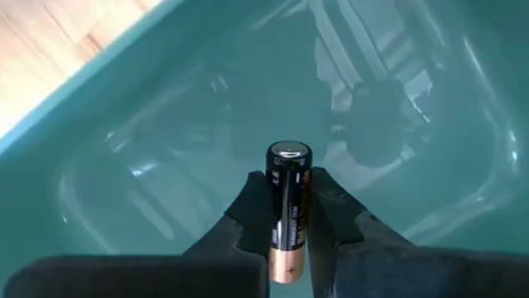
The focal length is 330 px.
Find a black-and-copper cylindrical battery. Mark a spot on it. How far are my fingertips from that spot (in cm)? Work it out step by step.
Where the fingertips would meet: pixel (275, 190), depth ≈ 10.9 cm
Black-and-copper cylindrical battery: pixel (287, 153), depth ≈ 9.4 cm
Forward = object depth - fingertip depth = 9.4 - 10.9 = -1.5 cm
Right of the fingertips ≈ 0.2 cm
Down from the fingertips ≈ -1.3 cm
Total distance = √(forward² + right² + down²) = √((-1.5)² + 0.2² + (-1.3)²) = 2.0 cm
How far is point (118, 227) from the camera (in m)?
0.149
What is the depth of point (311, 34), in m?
0.120
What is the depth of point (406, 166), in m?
0.130
